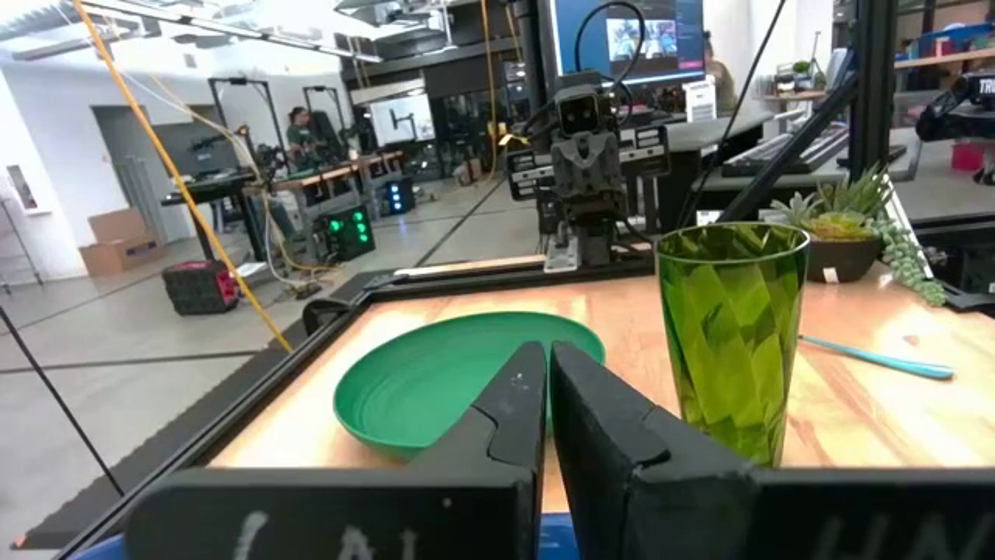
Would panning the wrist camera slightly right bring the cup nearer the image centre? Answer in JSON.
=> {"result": "yes"}
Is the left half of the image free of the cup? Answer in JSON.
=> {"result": "yes"}
